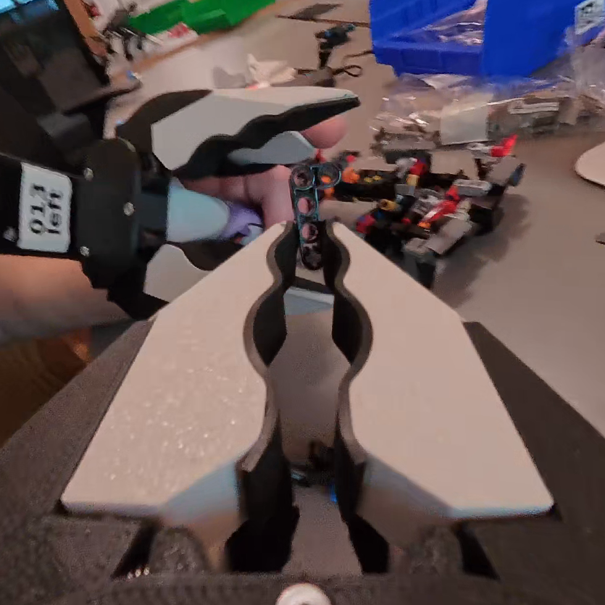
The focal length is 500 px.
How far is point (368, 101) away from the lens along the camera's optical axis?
2.045 ft

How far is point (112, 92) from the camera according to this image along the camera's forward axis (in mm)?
1261

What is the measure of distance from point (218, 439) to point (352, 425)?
0.02 m

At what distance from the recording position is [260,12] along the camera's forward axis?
177.5cm

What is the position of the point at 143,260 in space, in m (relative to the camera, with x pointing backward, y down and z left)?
(-0.236, -0.021, 0.075)

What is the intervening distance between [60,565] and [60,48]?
2182mm

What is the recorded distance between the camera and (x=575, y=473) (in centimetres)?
6.9

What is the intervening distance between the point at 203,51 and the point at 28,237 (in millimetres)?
1457

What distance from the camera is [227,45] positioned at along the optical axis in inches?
55.52

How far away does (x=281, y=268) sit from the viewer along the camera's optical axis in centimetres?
11.6

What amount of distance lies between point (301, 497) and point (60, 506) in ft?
0.63

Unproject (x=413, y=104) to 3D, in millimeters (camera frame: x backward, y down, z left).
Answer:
(-511, -212, -117)

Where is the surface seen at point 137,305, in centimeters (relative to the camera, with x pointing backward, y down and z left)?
(-23.6, 0.0, 7.8)

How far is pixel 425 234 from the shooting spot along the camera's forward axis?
1.034 feet

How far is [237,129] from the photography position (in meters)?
0.19

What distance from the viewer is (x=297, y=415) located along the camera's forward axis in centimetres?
28.0
